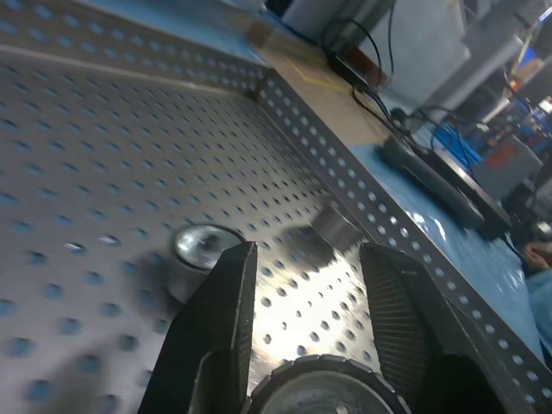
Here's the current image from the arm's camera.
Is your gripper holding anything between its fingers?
No, it's empty.
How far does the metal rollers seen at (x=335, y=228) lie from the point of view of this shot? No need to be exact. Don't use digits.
twenty-five centimetres
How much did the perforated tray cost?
I can't tell its price from this photo.
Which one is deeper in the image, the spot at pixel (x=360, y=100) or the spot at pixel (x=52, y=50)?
the spot at pixel (x=360, y=100)
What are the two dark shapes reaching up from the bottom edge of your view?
They are the black fingers of my gripper.
